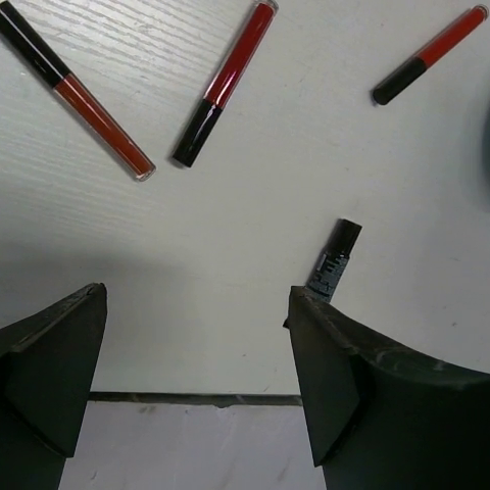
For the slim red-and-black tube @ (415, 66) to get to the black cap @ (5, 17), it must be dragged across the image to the left.
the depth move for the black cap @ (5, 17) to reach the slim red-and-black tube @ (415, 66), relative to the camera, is farther
